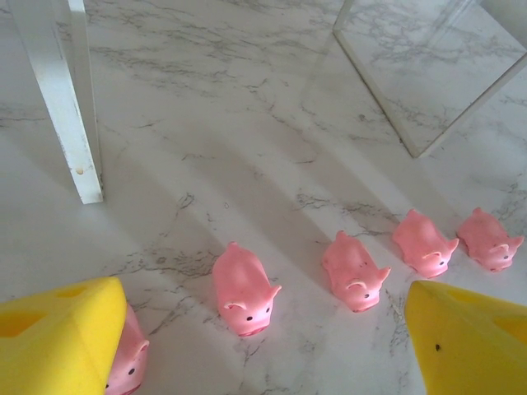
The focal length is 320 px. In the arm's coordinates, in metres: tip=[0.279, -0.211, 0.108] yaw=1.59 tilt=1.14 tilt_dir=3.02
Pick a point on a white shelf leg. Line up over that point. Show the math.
White shelf leg: at (34, 16)
Where the gripper would land: (212, 349)
Gap right in the picture ≈ -0.086 m
Gap up in the picture ≈ 0.077 m
Picture right, in the arm's axes = (cos(yaw), sin(yaw)) = (cos(1.59), sin(1.59)) = (-0.019, 1.000)
Picture up, in the arm's axes = (-sin(yaw), cos(yaw)) = (-1.000, -0.019)
Move = gap right * picture right + gap up * picture up = -0.086 * (-0.019, 1.000) + 0.077 * (-1.000, -0.019) = (-0.075, -0.087) m
Goal = tip + move = (0.279, -0.211) + (-0.075, -0.087) = (0.204, -0.298) m
Length of the move = sqrt((-0.075)^2 + (-0.087)^2) = 0.115 m
Lined up already (within 0.02 m)? 0.115 >= 0.02, so no
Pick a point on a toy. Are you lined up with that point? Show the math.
Toy: at (245, 294)
Where the gripper would land: (212, 349)
Gap right in the picture ≈ 0.011 m
Gap up in the picture ≈ 0.024 m
Picture right, in the arm's axes = (cos(yaw), sin(yaw)) = (cos(1.59), sin(1.59)) = (-0.019, 1.000)
Picture up, in the arm's axes = (-sin(yaw), cos(yaw)) = (-1.000, -0.019)
Move = gap right * picture right + gap up * picture up = 0.011 * (-0.019, 1.000) + 0.024 * (-1.000, -0.019) = (-0.024, 0.011) m
Goal = tip + move = (0.279, -0.211) + (-0.024, 0.011) = (0.255, -0.200) m
Length of the move = sqrt((-0.024)^2 + 0.011^2) = 0.026 m
Lined up (within 0.02 m)? 0.026 >= 0.02, so no
